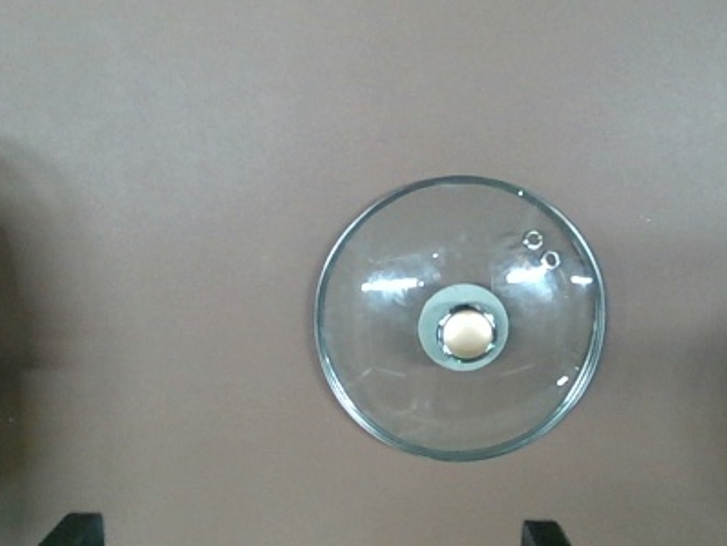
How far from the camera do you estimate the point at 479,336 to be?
0.530 meters

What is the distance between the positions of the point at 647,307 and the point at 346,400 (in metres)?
0.264

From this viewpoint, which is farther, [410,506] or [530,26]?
[410,506]

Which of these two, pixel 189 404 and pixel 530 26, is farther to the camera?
pixel 189 404

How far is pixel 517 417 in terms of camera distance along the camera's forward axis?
60.0 centimetres

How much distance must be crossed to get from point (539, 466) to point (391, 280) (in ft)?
0.679

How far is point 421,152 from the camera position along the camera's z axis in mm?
580

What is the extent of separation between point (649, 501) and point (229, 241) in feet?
1.392

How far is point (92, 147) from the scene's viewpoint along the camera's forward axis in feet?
1.920

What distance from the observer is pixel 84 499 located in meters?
0.621

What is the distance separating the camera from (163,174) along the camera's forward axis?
1.925ft

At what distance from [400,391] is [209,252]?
0.200 meters

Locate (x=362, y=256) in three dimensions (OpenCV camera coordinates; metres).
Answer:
(-0.001, -0.013, 0.589)

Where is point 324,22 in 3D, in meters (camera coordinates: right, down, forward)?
(-0.032, -0.200, 0.570)

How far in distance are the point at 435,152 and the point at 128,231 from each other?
0.263 metres

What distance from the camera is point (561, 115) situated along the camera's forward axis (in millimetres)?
574

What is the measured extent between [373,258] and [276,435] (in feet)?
0.576

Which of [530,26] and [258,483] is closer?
[530,26]

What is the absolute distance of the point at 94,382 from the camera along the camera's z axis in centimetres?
60.8

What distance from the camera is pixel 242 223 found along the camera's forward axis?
59.0 centimetres

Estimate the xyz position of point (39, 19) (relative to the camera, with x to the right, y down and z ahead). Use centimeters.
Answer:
(-26.3, -20.6, 57.4)
